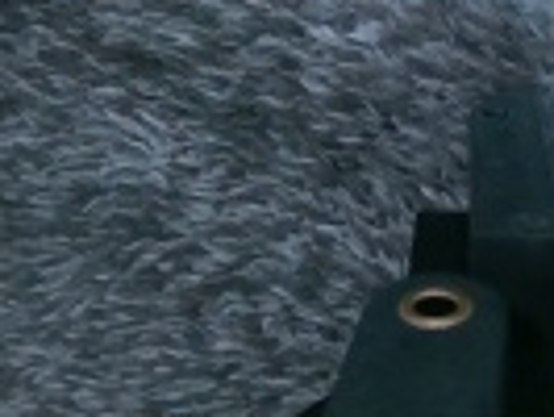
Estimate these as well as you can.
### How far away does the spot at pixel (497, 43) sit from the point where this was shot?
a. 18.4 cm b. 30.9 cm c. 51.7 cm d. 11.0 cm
d. 11.0 cm

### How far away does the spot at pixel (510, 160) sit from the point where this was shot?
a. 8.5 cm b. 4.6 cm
a. 8.5 cm

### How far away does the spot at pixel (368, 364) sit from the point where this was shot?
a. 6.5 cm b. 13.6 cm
a. 6.5 cm

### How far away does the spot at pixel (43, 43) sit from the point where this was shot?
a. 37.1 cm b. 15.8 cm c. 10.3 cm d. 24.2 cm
b. 15.8 cm

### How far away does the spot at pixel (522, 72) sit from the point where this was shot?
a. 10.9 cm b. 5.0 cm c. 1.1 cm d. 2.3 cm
a. 10.9 cm

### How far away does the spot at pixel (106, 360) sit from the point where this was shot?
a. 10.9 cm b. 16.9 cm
b. 16.9 cm

